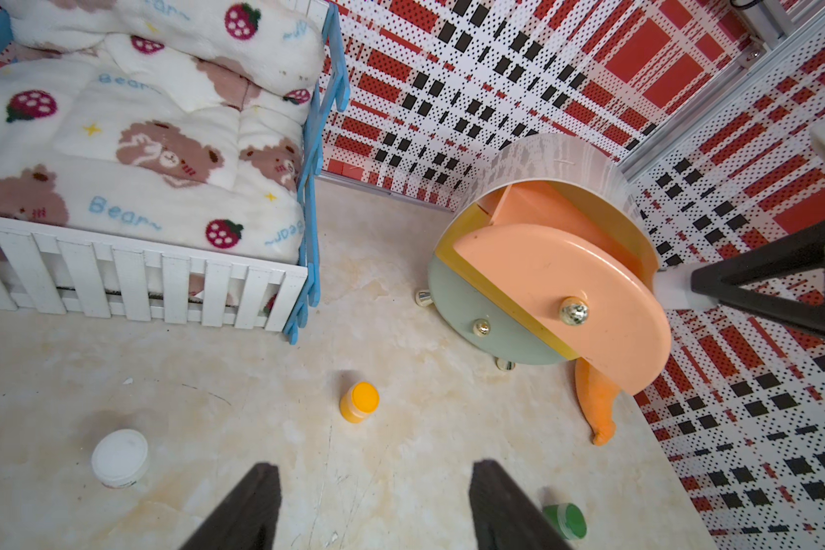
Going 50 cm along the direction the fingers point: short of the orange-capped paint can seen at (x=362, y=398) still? nope
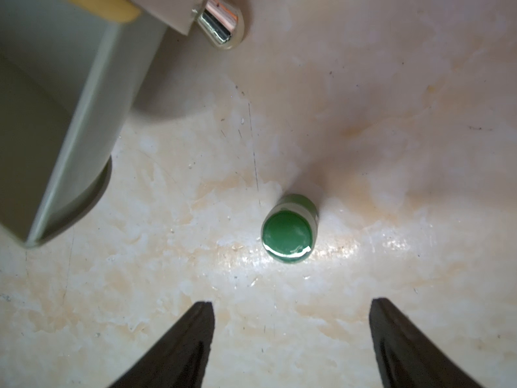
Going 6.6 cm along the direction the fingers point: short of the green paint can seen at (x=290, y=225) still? nope
